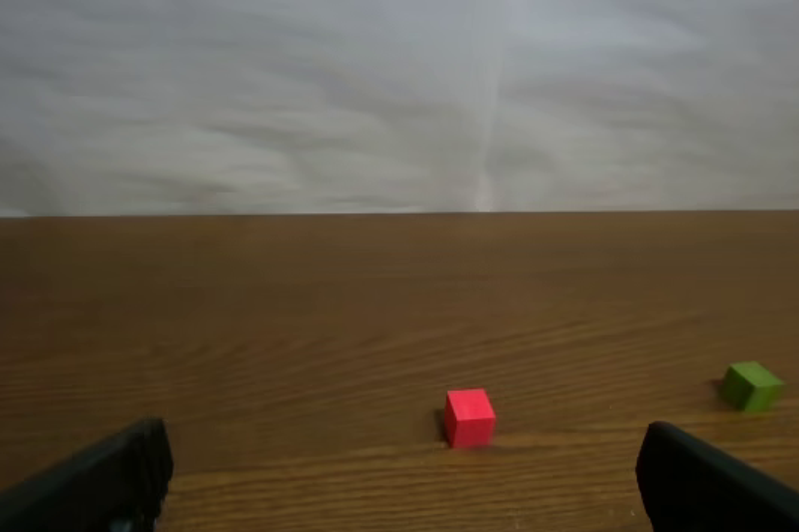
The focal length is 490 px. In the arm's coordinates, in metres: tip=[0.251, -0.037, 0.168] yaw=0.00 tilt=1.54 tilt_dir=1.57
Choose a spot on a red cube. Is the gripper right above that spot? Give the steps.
Red cube: pixel (470, 415)
Where the gripper would land: below the image
Offset right in the image ≈ 0.052 m
Offset up in the image ≈ 0.166 m
Image right, in the arm's axes = (cos(yaw), sin(yaw)) = (cos(0.00), sin(0.00)) = (1.000, 0.000)
Image up, in the arm's axes = (-sin(yaw), cos(yaw)) = (0.000, 1.000)
Move = offset right × image right + offset up × image up = 0.052 × (1.000, 0.000) + 0.166 × (0.000, 1.000) = (0.052, 0.166) m
New position = tip + move = (0.251, -0.037) + (0.052, 0.166) = (0.303, 0.129) m
Length of the move = √(0.052² + 0.166²) = 0.174 m
Lined up (within 0.02 m)? 0.174 ≥ 0.02, so no
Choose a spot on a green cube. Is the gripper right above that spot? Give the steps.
Green cube: pixel (750, 389)
Where the gripper would land: below the image
Offset right in the image ≈ 0.270 m
Offset up in the image ≈ 0.217 m
Image right, in the arm's axes = (cos(yaw), sin(yaw)) = (cos(0.00), sin(0.00)) = (1.000, 0.000)
Image up, in the arm's axes = (-sin(yaw), cos(yaw)) = (0.000, 1.000)
Move = offset right × image right + offset up × image up = 0.270 × (1.000, 0.000) + 0.217 × (0.000, 1.000) = (0.270, 0.217) m
New position = tip + move = (0.251, -0.037) + (0.270, 0.217) = (0.521, 0.180) m
Length of the move = √(0.270² + 0.217²) = 0.346 m
Lined up (within 0.02 m)? 0.346 ≥ 0.02, so no
